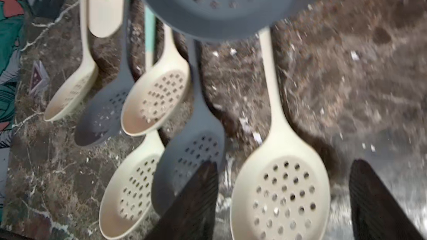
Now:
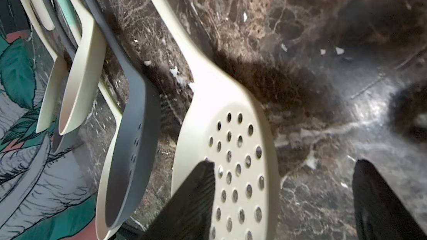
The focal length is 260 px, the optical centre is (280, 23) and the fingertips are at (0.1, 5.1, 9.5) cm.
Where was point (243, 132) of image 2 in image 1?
[300, 176]
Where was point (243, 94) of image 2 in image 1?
[311, 152]
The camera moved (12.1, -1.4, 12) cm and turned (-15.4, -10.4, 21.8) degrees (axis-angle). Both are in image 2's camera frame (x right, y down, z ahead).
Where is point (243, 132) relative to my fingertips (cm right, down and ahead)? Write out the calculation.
In image 1: (300, 176)
Lens distortion: small
With the camera's turn undone = (300, 176) rotated by (15.4, 10.4, -21.8) degrees = (383, 74)
Shift in x = 383 - 243 = 140 px
Pixels from centre = 383 - 280 = 103 px
Depth = (focal length × move right - pixels from centre × move ahead) / shift = (260 × 12.1 - 103 × 12) / 140 = (3146 - 1236) / 140 = 1910 / 140 = 13.6 cm
Right of the camera ≈ -1.9 cm
Down from the camera ≈ 5.3 cm
Offset = (right, down, depth) - fingertips = (-1.9, 5.3, 13.6) - (0.1, 5.1, 9.5) = (-2.0, 0.2, 4.1) cm
If I closed now, would that point be between the fingertips? no
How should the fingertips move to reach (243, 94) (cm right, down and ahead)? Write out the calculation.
In image 1: (311, 152)
Lens distortion: small
With the camera's turn undone = (311, 152) rotated by (15.4, 10.4, -21.8) degrees = (387, 51)
Shift in x = 387 - 243 = 144 px
Pixels from centre = 387 - 280 = 107 px
Depth = (focal length × move right - pixels from centre × move ahead) / shift = (260 × 12.1 - 107 × 12) / 144 = (3146 - 1284) / 144 = 1862 / 144 = 12.9 cm
Right of the camera ≈ -1.8 cm
Down from the camera ≈ 3.3 cm
Offset = (right, down, depth) - fingertips = (-1.8, 3.3, 12.9) - (0.1, 5.1, 9.5) = (-1.9, -1.8, 3.4) cm
If I closed now, would that point be between the fingertips? no
